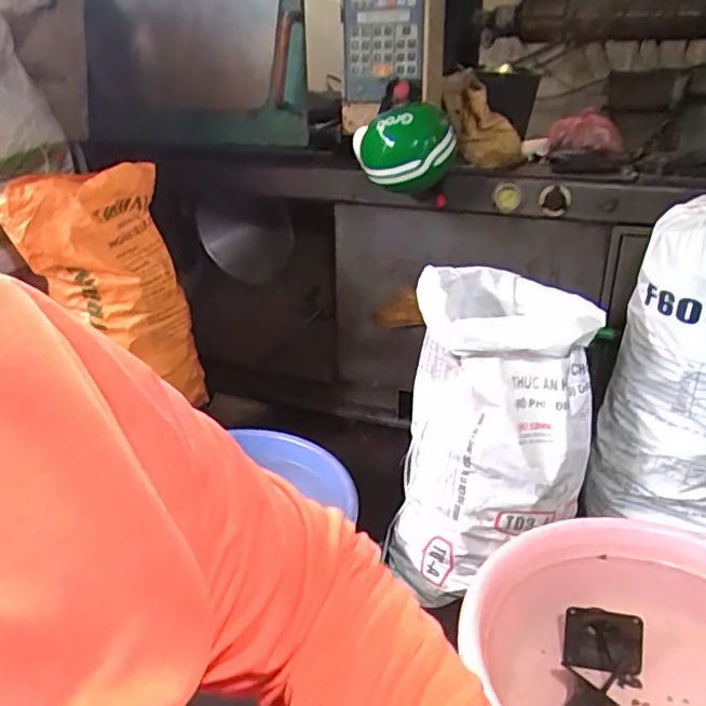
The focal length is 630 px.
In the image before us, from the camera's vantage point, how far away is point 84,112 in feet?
7.16

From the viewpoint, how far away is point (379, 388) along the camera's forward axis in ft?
6.85

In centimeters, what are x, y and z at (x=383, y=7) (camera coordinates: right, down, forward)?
(8.2, -91.9, 167.1)

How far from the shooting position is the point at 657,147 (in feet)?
6.93

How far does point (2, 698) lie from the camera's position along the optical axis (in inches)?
6.69

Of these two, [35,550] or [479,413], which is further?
[479,413]

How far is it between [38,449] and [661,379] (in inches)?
53.16

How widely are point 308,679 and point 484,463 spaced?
1.00 metres

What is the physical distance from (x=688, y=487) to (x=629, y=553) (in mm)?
590

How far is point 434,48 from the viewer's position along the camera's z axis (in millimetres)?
1940

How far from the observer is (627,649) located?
75.8cm

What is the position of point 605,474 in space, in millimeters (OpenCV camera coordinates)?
(580, 279, 1448)

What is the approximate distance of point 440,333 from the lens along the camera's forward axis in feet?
4.09

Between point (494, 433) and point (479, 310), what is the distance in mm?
314

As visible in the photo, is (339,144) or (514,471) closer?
(514,471)

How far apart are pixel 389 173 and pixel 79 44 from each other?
4.070 feet

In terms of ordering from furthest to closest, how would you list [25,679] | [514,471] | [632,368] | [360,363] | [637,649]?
[360,363] > [632,368] > [514,471] > [637,649] > [25,679]

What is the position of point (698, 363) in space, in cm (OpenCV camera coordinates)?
(68.7, 2.0, 125.0)

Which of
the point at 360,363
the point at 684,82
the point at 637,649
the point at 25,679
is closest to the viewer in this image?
the point at 25,679

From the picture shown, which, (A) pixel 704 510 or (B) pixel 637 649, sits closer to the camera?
(B) pixel 637 649

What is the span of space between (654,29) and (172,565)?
8.575 ft

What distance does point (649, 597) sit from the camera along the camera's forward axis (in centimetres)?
82.2

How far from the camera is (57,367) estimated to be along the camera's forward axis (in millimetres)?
208
